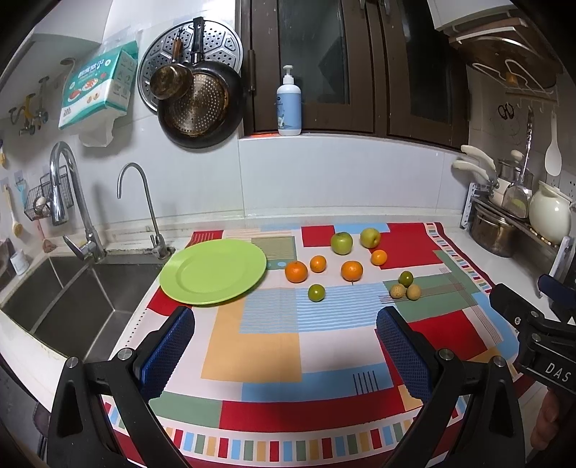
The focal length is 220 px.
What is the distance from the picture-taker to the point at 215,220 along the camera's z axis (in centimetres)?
57.4

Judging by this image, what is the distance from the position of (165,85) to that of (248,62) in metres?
0.23

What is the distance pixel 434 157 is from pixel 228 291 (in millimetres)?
647

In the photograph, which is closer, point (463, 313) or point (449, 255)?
point (463, 313)

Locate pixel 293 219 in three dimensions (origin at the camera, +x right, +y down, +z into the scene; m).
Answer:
(0.022, -0.065, 0.577)

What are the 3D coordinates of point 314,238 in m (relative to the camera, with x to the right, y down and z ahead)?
(0.070, -0.016, 0.542)

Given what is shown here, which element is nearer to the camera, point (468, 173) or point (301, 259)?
point (301, 259)

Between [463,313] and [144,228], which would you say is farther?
[144,228]

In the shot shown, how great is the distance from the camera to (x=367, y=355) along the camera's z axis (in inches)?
10.05

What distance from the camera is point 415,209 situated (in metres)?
0.58

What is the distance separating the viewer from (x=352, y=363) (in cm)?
24.8

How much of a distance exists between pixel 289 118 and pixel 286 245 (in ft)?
1.02

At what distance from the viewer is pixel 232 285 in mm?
387

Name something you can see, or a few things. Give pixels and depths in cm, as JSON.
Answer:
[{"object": "patterned cloth", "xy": [252, 346], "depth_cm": 28.1}, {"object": "green plate", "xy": [213, 273], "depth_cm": 42.6}]

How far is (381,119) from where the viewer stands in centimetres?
51.9

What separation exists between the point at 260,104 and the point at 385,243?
0.49 m

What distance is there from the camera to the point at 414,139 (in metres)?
0.54

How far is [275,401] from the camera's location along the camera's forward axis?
0.678 feet
